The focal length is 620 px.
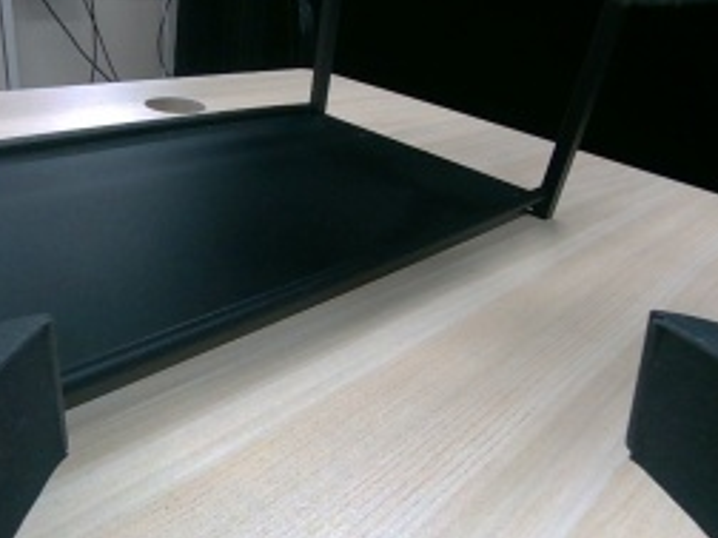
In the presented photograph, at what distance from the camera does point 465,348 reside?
251 mm

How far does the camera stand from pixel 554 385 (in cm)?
24.0

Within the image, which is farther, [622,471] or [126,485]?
[622,471]

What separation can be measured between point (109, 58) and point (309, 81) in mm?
1272

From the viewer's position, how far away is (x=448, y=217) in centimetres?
35.4

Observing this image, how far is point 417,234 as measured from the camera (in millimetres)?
329

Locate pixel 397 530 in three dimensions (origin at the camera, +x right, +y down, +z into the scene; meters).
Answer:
(0.010, 0.071, 0.166)

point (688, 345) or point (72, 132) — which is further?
point (72, 132)

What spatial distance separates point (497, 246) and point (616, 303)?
0.067 metres

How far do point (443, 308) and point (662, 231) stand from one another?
0.209 meters

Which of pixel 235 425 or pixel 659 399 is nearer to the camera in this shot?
pixel 659 399

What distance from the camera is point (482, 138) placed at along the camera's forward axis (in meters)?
0.546

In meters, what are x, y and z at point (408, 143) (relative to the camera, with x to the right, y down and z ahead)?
(0.038, -0.098, 0.498)

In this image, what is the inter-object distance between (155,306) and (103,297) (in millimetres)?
21

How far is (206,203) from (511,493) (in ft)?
0.689

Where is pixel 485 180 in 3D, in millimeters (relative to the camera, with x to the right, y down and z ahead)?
(83, -59, 426)

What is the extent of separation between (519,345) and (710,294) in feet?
0.464

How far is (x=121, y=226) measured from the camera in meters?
0.284

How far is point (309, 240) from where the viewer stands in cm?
30.2

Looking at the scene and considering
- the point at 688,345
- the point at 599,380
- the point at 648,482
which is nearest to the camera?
the point at 688,345

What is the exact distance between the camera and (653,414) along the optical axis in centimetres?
9.3

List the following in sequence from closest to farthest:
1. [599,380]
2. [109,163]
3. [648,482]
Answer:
1. [648,482]
2. [599,380]
3. [109,163]

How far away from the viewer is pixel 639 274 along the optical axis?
34.5cm
